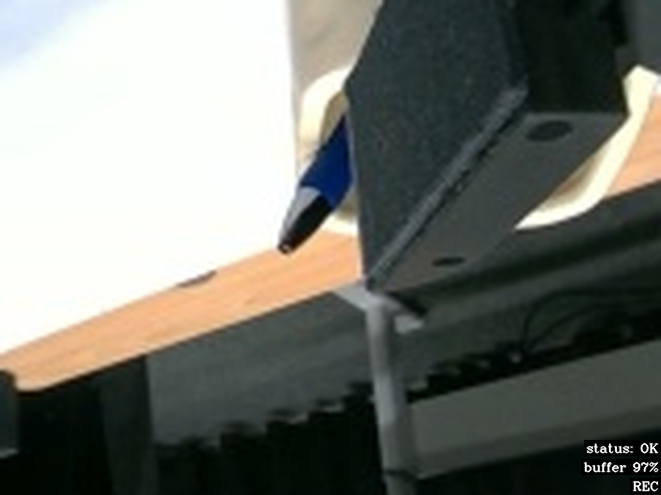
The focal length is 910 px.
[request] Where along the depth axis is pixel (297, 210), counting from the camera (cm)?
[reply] about 23.2 cm
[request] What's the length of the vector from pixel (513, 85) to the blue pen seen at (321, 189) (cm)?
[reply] about 15.4 cm
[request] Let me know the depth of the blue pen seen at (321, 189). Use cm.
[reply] about 23.0 cm
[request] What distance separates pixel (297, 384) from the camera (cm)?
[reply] about 253.1 cm
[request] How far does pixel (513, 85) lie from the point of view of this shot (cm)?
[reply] about 7.7 cm
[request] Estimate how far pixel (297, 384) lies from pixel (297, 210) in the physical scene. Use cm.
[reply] about 233.2 cm
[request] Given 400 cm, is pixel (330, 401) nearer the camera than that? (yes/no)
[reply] yes
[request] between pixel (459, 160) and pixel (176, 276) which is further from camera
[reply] pixel (176, 276)
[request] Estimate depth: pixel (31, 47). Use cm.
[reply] about 34.7 cm
